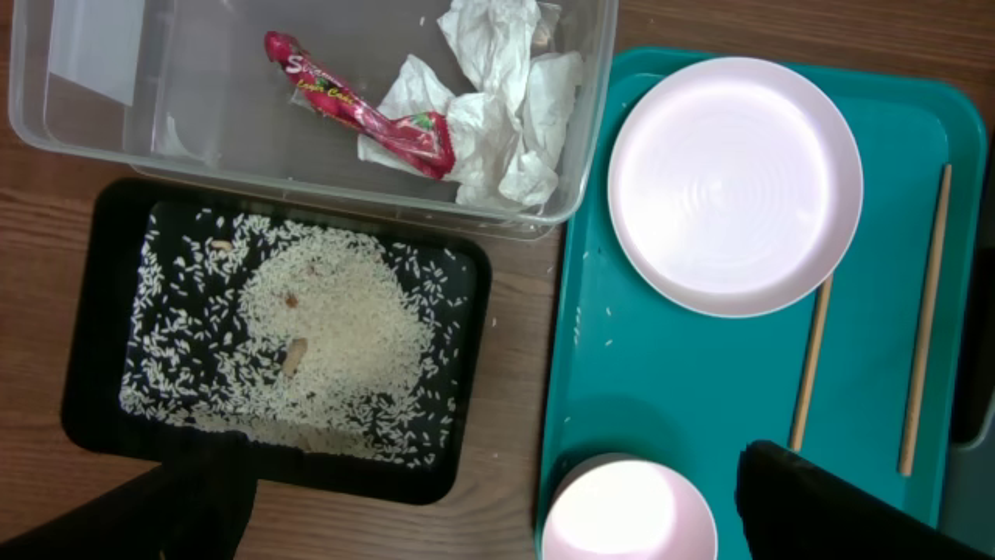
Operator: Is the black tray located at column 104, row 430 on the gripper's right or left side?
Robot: Left
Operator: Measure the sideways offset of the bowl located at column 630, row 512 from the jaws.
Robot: 3.9 in to the right
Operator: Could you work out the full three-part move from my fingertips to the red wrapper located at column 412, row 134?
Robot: 2.3 in to the left; 0.4 in up; 11.1 in forward
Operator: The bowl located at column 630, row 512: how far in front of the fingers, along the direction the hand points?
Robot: About 7.5 in
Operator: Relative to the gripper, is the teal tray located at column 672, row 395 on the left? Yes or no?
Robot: No
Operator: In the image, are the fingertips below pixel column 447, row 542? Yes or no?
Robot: No
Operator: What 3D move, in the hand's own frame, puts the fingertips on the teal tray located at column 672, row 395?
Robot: 5.2 in to the right; 6.9 in down; 9.3 in forward
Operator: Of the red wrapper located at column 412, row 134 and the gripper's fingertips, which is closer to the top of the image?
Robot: The red wrapper located at column 412, row 134
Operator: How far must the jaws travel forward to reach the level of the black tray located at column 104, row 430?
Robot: About 8.4 in
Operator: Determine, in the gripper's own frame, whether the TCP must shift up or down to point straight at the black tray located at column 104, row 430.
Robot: Down
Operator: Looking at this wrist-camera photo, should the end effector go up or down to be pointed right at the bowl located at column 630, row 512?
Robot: Down
